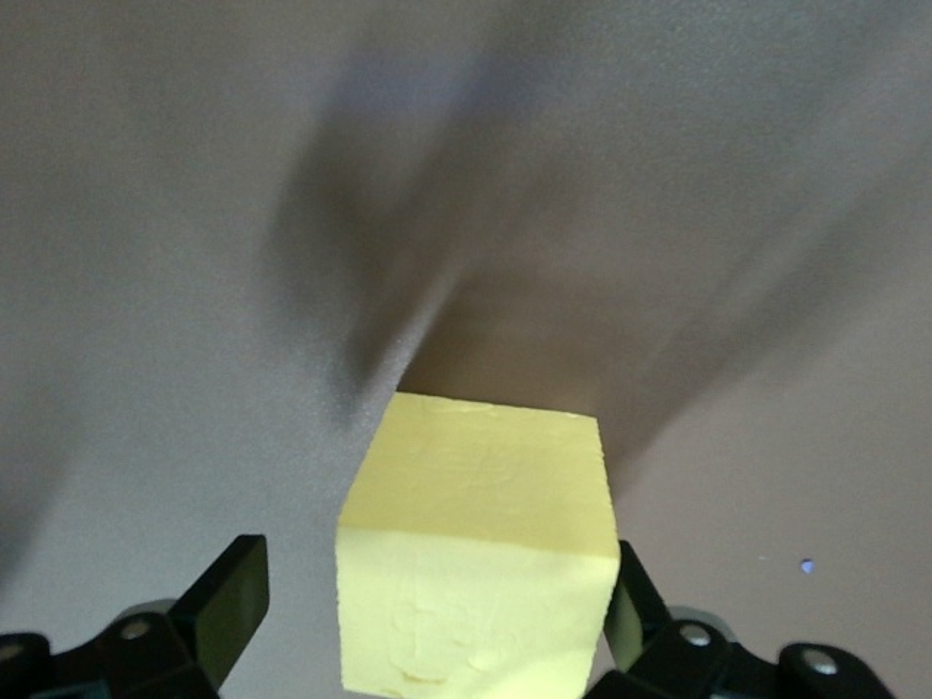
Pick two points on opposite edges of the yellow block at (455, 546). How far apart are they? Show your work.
Physical size ~ 6.1 cm
Edge pixels: (337, 546), (616, 546)
Apparent size = 616 - 337 = 279 px
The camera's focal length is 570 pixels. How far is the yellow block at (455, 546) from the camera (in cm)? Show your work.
Depth = focal length * physical size / apparent size = 570 * 6.1 / 279 = 12.5 cm
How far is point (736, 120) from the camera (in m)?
0.132
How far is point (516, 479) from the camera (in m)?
0.139
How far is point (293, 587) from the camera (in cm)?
21.8
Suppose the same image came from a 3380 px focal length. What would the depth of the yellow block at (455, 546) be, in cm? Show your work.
Depth = focal length * physical size / apparent size = 3380 * 6.1 / 279 = 73.9 cm
